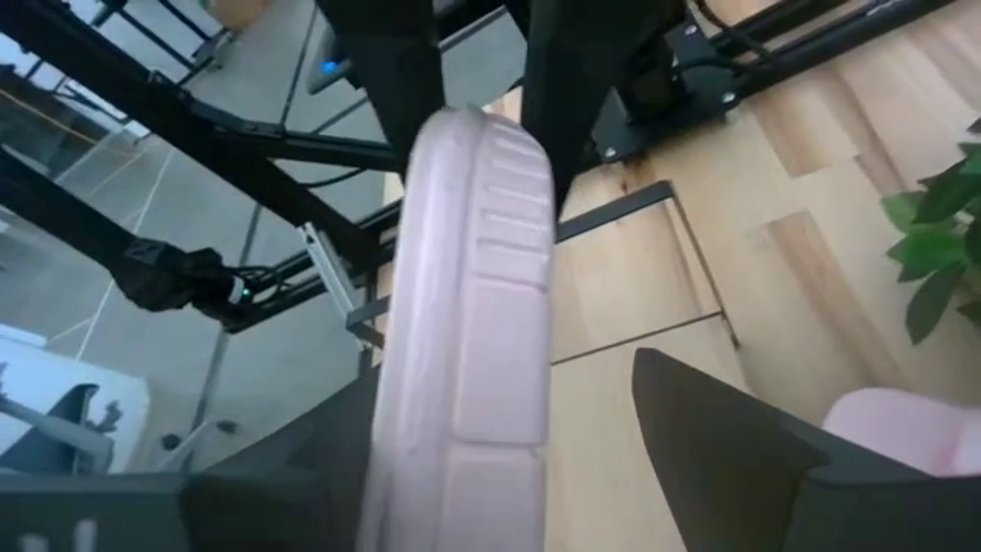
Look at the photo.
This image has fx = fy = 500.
Q: How far forward of the tool tip is the green plant, along the tool axis? Tell me briefly.
A: 140 millimetres more.
Q: What would it take, sideways and vertically, for the arm to point at the green plant? Answer in a sentence.
A: Jog 208 millimetres to the right and 1 millimetre up.
